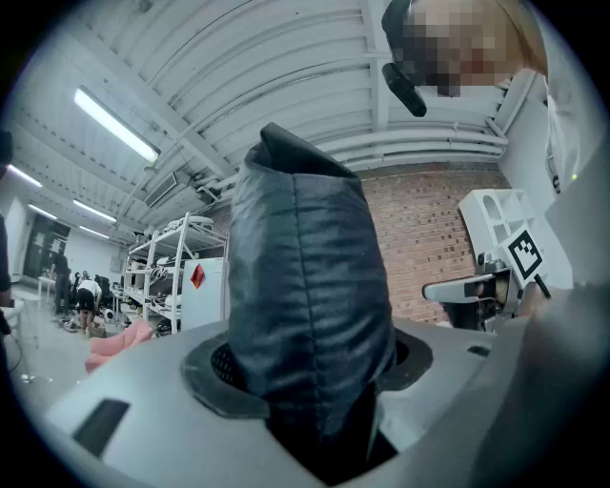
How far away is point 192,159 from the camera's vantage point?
4.806 ft

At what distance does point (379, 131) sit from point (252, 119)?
4.385ft

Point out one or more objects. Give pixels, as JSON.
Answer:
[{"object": "umbrella", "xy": [310, 285]}]

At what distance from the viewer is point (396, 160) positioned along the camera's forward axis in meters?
1.297

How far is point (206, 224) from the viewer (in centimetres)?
140.5

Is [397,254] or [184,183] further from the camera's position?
[184,183]

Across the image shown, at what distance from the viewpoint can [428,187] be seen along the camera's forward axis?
1197mm

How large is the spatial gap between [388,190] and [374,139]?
1.725 feet

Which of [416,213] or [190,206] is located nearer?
[416,213]

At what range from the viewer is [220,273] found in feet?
2.981

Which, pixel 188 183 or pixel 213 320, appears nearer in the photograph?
pixel 213 320

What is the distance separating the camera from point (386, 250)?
118.5 centimetres

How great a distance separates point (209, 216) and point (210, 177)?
0.690m

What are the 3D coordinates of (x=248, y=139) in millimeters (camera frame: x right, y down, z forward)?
(-656, -1201, 1381)

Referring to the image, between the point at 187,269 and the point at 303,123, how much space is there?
5.931 ft

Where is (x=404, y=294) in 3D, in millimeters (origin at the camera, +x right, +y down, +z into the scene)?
(839, 434, 1041)

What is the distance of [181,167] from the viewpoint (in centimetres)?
153.2

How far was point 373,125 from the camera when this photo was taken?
1.219 m
